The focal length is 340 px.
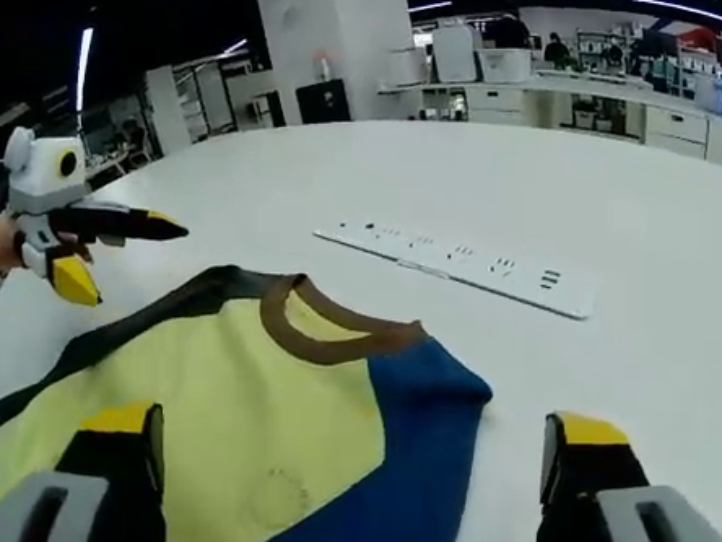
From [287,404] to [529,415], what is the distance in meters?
0.14

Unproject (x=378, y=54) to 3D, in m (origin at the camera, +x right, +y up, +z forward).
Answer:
(0.156, 1.777, 2.422)

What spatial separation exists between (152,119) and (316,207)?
6055 millimetres

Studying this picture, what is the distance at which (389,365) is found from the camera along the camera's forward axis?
0.20 metres

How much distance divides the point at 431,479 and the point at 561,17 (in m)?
6.27

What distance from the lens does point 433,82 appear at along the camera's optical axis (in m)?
2.08

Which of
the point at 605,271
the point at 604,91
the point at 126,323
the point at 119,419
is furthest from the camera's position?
the point at 604,91

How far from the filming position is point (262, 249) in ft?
1.25

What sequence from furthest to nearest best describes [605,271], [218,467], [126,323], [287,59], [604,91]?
[287,59], [604,91], [126,323], [605,271], [218,467]

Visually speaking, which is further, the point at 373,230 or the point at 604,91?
the point at 604,91

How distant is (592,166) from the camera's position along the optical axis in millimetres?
429

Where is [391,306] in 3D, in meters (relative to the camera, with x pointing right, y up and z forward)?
(0.023, -0.028, 0.264)

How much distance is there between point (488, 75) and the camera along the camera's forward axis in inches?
70.33

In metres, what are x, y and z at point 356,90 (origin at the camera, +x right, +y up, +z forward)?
(-0.023, 1.396, 2.397)

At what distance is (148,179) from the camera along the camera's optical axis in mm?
1004

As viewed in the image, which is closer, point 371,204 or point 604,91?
point 371,204

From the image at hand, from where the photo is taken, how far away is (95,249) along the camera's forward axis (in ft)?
1.71

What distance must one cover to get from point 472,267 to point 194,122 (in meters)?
6.40

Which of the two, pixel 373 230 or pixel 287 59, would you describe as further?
pixel 287 59

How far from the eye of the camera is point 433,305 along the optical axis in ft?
0.84

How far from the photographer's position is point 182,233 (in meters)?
0.31

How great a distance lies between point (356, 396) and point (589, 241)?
0.26 meters

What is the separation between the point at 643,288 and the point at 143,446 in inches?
12.66
